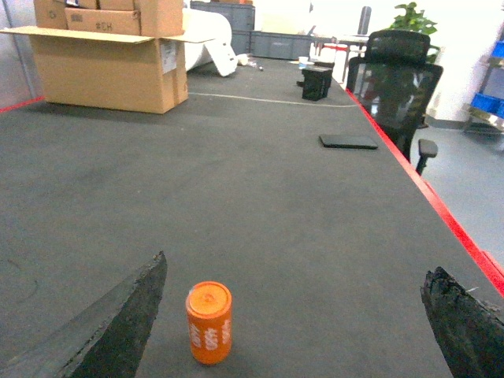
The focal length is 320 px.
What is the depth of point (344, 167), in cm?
82.6
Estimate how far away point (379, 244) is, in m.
0.55
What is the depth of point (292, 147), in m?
0.93
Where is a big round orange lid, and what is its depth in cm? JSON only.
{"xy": [209, 299], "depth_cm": 31.2}
